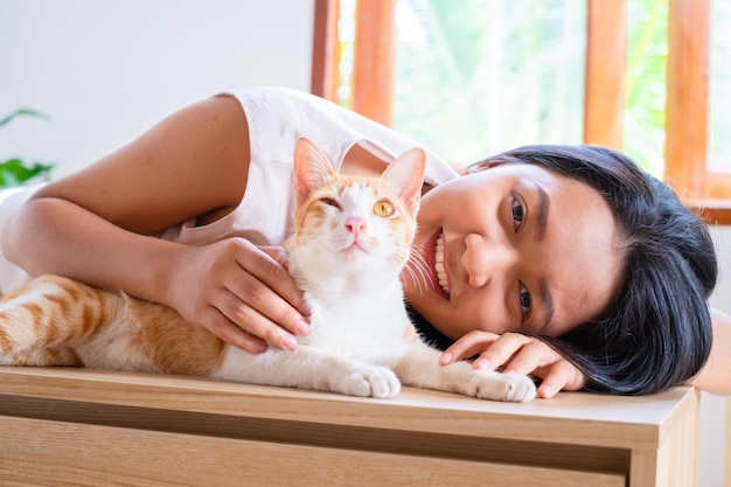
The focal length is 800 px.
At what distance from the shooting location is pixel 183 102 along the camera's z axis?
7.82 ft

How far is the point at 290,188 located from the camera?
121 cm

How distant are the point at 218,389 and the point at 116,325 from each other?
1.07 feet

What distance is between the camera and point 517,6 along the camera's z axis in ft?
7.49

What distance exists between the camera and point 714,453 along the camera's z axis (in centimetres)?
175

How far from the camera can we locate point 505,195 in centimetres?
111

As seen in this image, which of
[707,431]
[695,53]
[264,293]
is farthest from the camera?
[695,53]

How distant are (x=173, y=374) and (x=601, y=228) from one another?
58cm

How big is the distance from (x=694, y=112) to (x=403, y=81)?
0.80m

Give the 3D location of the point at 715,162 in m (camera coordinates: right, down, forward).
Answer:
(0.90, -0.21, 2.08)

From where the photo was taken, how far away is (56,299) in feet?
3.34

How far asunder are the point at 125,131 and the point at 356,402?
1.93 metres

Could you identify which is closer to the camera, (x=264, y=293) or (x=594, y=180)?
(x=264, y=293)

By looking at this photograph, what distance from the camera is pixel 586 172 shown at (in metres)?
1.13

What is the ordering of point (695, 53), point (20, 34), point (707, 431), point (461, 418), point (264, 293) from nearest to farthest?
1. point (461, 418)
2. point (264, 293)
3. point (707, 431)
4. point (695, 53)
5. point (20, 34)

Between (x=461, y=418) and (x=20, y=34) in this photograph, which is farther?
(x=20, y=34)

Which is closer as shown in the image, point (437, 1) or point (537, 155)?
point (537, 155)

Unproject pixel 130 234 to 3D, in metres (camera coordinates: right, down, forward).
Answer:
(-0.33, -0.01, 1.11)

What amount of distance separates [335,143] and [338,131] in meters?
0.02

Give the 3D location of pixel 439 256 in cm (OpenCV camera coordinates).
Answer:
(10, 2, 113)

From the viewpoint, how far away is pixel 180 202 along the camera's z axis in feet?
3.89

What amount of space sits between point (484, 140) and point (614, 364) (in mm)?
1310

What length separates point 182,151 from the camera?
3.82ft
